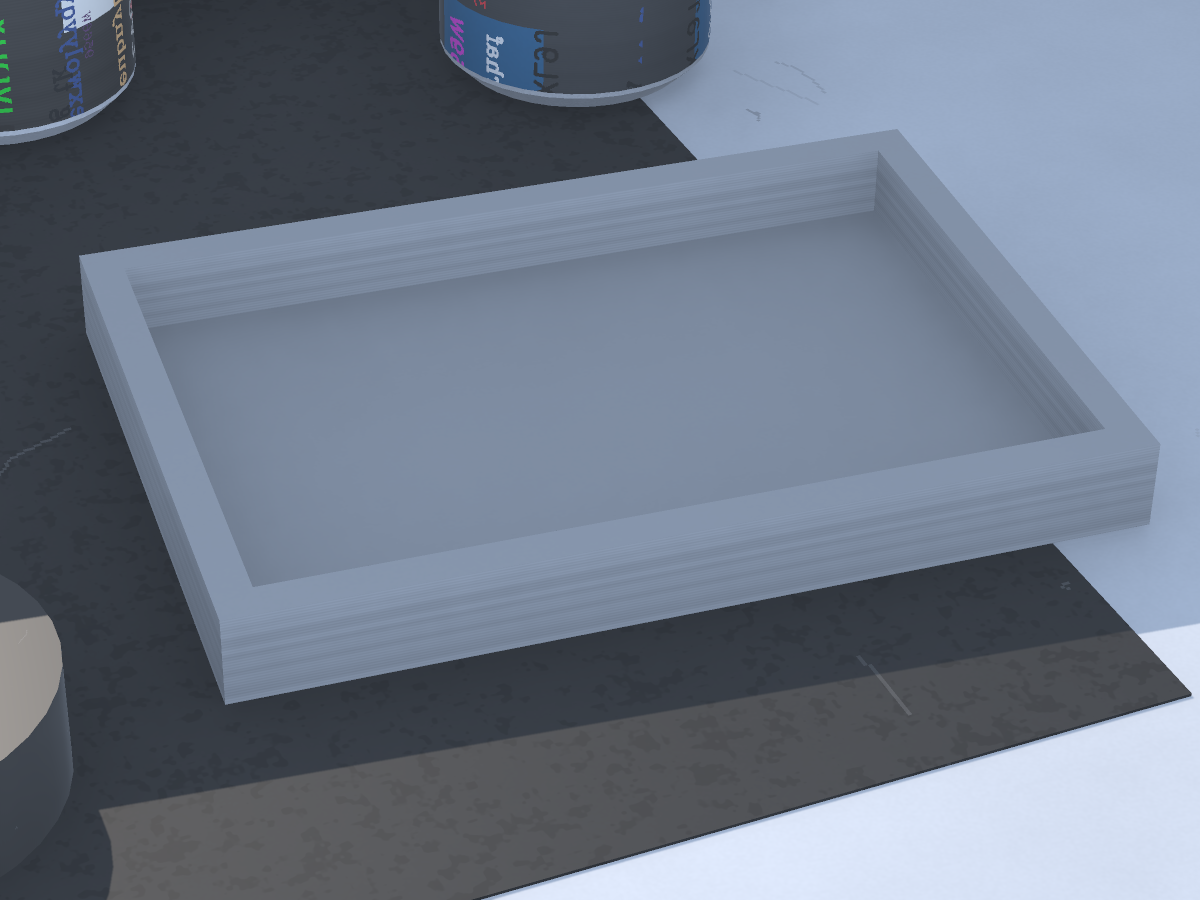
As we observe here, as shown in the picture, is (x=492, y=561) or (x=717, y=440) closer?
(x=492, y=561)

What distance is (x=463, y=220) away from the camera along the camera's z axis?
1.802 ft

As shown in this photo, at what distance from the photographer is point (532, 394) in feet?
1.725

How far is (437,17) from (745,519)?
199 millimetres

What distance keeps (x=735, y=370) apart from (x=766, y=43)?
4.90 inches

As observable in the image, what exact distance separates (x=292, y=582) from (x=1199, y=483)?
5.92 inches

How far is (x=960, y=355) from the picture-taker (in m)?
0.537

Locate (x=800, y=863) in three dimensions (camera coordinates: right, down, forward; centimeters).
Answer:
(2.7, 5.7, 43.8)

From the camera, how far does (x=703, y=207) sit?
22.20 inches

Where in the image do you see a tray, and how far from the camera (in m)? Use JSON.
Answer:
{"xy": [594, 408], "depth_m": 0.523}

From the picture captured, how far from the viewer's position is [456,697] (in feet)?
1.529

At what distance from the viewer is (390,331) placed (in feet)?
1.775

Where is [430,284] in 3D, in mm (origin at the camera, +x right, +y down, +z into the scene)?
(-29, -29, 553)

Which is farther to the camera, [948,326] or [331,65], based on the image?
[331,65]

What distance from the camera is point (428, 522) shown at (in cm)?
49.6

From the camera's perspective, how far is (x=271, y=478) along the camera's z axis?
1.657 feet

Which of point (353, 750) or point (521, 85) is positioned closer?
point (353, 750)

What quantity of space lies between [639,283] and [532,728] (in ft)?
0.387
